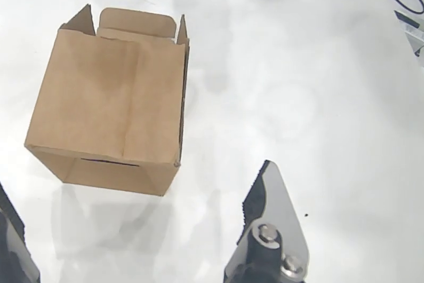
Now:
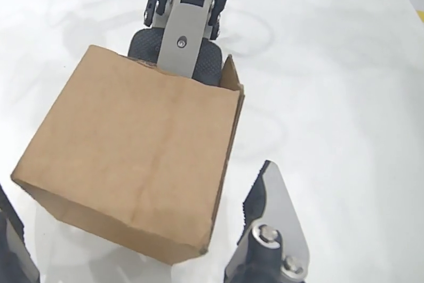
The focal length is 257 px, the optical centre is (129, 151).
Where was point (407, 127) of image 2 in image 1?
[352, 70]
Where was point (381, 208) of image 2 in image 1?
[326, 143]
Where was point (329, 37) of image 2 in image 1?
out of view
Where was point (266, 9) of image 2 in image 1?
out of view
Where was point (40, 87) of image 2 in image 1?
[21, 75]
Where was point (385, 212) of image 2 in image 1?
[330, 146]
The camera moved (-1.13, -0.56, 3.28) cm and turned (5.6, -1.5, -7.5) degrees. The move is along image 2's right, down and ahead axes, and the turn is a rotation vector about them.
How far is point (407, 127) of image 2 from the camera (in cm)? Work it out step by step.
Same point in image 1: (352, 70)
Lens distortion: too large to triangulate
Depth ≈ 21.6 cm
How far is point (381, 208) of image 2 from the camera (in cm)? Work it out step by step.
Same point in image 1: (326, 143)
Lens distortion: too large to triangulate
Depth ≈ 18.1 cm
